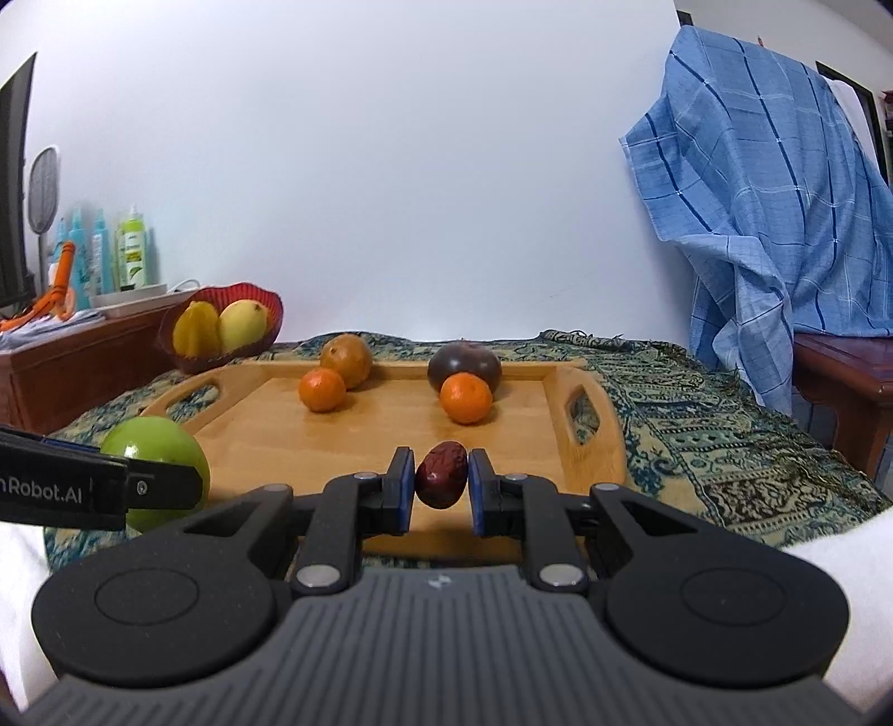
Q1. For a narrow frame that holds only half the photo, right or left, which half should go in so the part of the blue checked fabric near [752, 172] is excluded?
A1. left

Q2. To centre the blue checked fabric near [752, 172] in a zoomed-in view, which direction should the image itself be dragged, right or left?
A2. left

